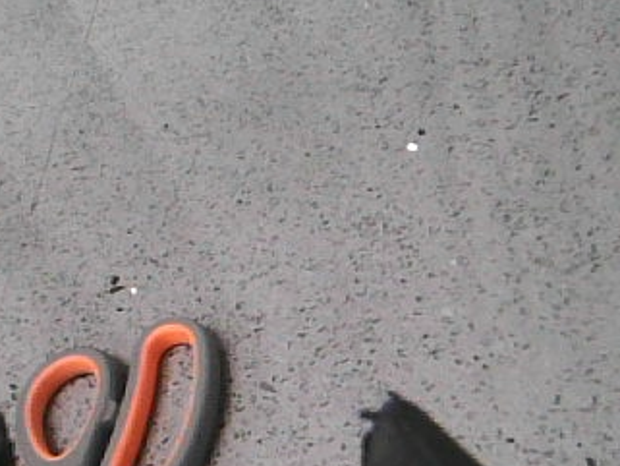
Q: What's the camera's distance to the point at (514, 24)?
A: 395 mm
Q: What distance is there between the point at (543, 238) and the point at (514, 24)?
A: 117 mm
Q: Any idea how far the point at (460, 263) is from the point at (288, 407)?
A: 74 mm
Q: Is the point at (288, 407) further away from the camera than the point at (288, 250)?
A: No
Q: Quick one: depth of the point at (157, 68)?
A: 472 mm
